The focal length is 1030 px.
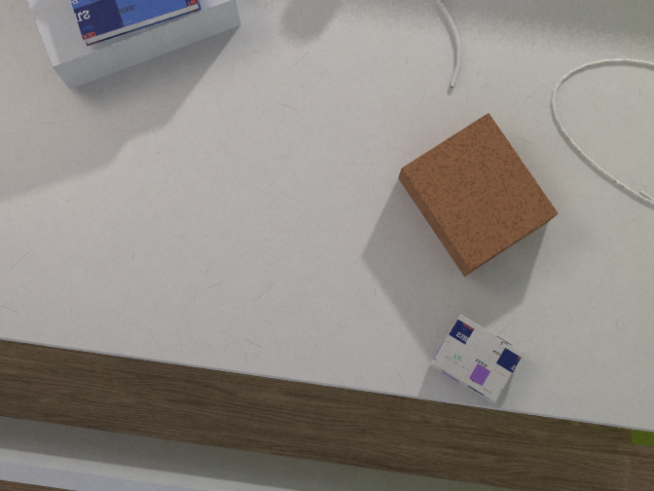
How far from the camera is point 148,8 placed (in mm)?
1245

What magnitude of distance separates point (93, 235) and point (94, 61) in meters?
0.216

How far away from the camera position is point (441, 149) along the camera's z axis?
1.270 metres

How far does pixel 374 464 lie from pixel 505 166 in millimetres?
1058

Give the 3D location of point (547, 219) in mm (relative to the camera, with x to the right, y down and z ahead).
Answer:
(269, -31, 1257)

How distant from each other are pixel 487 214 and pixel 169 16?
1.493 feet

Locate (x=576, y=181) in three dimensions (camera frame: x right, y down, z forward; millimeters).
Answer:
(321, -82, 1324)

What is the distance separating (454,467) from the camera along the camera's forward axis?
215.9cm

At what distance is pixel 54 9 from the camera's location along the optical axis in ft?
4.156

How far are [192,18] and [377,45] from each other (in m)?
0.245

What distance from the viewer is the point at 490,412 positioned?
7.143 ft

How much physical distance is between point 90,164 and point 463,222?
47.9 centimetres

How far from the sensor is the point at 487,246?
49.26 inches

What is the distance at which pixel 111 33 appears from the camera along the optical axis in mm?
1253

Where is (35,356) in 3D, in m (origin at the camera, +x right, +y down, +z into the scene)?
(-0.615, 0.233, 2.193)

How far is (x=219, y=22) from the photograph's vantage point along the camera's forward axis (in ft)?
4.334

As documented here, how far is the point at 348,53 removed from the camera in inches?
53.14

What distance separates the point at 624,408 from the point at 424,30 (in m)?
0.546
